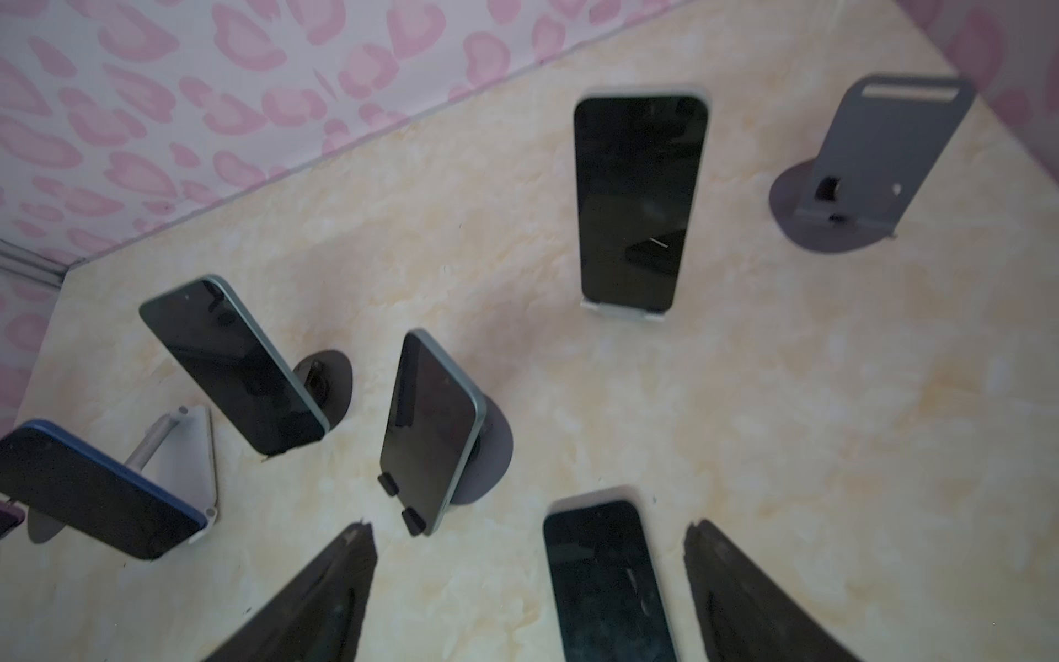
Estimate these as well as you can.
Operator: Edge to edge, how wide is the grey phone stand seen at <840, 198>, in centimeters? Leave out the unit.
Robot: 6.2
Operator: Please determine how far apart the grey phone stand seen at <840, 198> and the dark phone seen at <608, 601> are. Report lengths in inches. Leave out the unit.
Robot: 11.6
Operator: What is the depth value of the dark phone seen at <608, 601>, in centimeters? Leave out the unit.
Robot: 24.2
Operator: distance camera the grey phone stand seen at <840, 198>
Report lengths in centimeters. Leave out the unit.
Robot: 24.9
